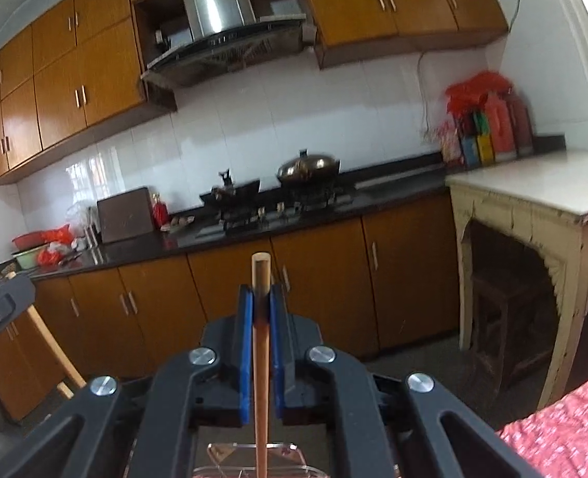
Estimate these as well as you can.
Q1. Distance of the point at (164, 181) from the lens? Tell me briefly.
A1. Somewhere near 6.0 feet.

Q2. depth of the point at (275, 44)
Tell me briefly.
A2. Its depth is about 4.6 feet.

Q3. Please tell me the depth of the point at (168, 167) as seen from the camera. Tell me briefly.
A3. The camera is 5.9 feet from the point at (168, 167).

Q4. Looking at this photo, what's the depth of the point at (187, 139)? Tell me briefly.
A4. 5.8 feet.

